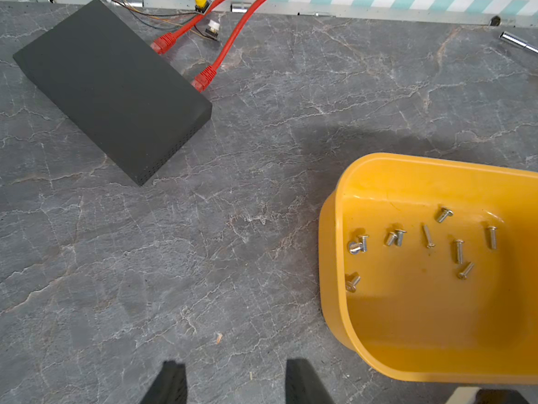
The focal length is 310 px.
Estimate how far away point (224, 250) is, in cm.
28.7
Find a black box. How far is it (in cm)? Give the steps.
Position in the image: (114, 87)
Endpoints: (54, 27), (178, 148)
Apparent size = √((178 - 54)² + (148 - 27)²) = 173 px
Actual size ≈ 16.0 cm
Distance from the camera = focal length × actual size / apparent size = 310 × 16.0 / 173 = 28.7 cm
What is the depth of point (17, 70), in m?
0.302
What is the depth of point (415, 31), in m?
0.402
